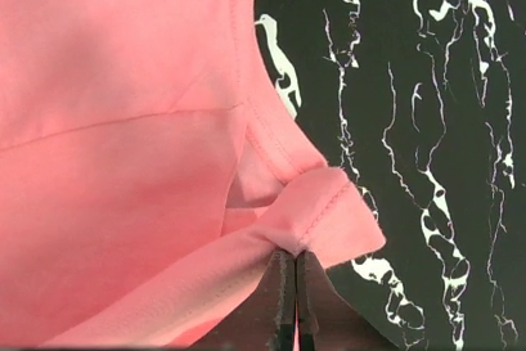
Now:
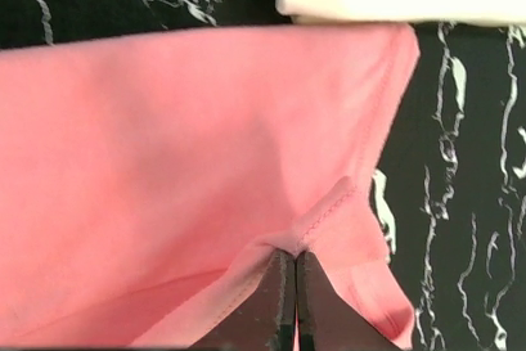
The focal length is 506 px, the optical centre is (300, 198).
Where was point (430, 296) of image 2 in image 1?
[350, 152]
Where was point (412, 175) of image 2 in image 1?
[308, 20]
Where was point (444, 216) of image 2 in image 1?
[353, 64]
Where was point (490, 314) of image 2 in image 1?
[424, 170]
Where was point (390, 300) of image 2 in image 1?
[298, 153]
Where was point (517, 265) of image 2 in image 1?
[447, 117]
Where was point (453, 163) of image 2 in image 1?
[355, 5]
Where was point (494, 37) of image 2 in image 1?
out of view
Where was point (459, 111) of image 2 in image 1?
out of view
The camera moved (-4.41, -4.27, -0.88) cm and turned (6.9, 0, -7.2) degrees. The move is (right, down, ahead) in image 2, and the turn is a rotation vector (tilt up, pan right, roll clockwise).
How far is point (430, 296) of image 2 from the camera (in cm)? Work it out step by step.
Same point in image 1: (350, 152)
Lens distortion: small
Corrected for the turn = (350, 152) rotated by (-6.9, 0, 7.2) degrees = (351, 220)
Disparity in x = 351 - 430 = -79 px
Pixels from centre = 351 - 300 = 51 px
Depth = (focal length * move right - pixels from centre * move ahead) / disparity = (506 * (-4.41) - 51 * (-0.88)) / (-79) = (-2231.46 - (-44.88)) / (-79) = -2186.58 / (-79) = 27.7 cm
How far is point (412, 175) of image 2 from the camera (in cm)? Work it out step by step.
Same point in image 1: (308, 20)
Lens distortion: small
Corrected for the turn = (308, 20) rotated by (-6.9, 0, 7.2) degrees = (325, 88)
Disparity in x = 325 - 412 = -87 px
Pixels from centre = 325 - 300 = 25 px
Depth = (focal length * move right - pixels from centre * move ahead) / disparity = (506 * (-4.41) - 25 * (-0.88)) / (-87) = (-2231.46 - (-22)) / (-87) = -2209.46 / (-87) = 25.4 cm
